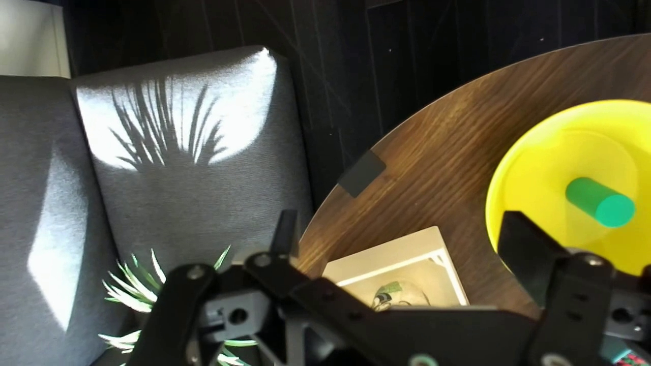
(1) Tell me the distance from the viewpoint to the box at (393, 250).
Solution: ~0.39 m
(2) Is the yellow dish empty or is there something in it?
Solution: It isn't empty; there's a green cylinder in it.
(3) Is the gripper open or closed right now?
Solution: The gripper is open, with its two black fingers spread wide apart.
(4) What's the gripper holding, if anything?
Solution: Nothing, as far as I can see
